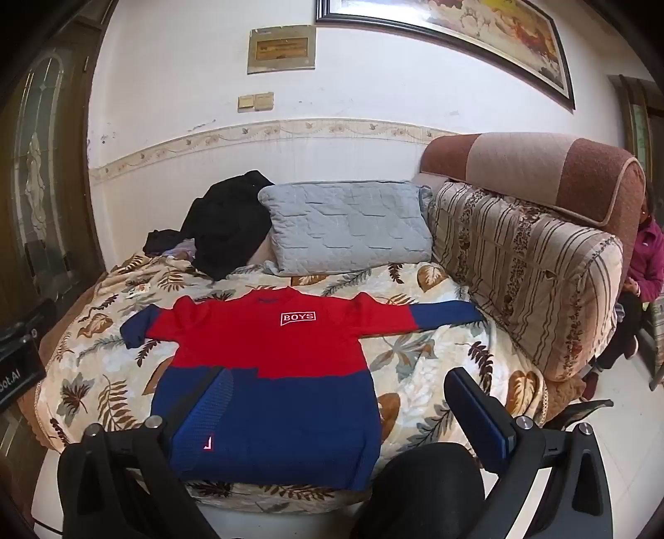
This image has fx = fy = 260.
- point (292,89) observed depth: 90.7 centimeters
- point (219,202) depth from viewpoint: 95.9 centimeters
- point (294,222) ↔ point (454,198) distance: 55.5 centimeters
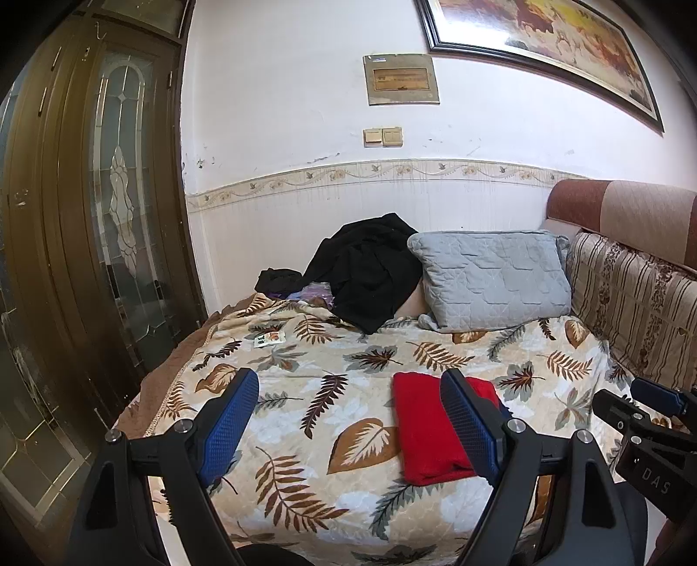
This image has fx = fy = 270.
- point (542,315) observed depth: 73.8 centimeters
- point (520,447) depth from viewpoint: 6.1 centimeters
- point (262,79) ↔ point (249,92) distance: 9.8 centimeters
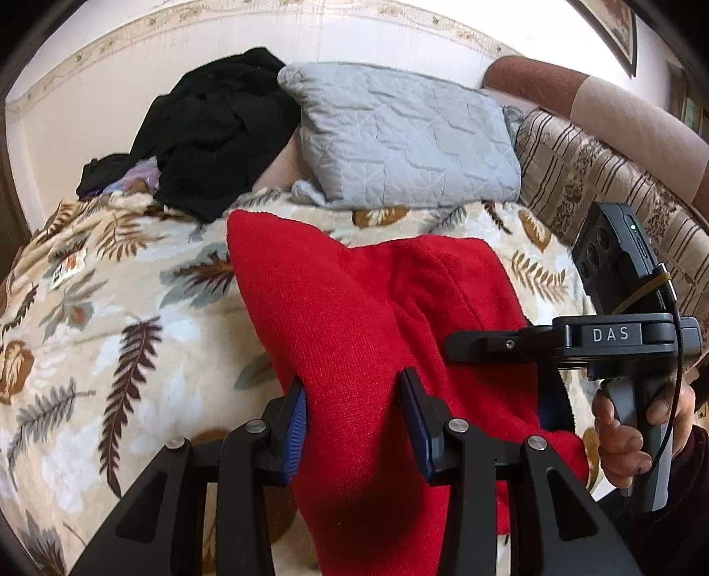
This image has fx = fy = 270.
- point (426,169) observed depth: 47.3 centimeters
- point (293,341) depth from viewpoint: 11.6 centimeters
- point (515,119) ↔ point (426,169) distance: 43.1 centimeters
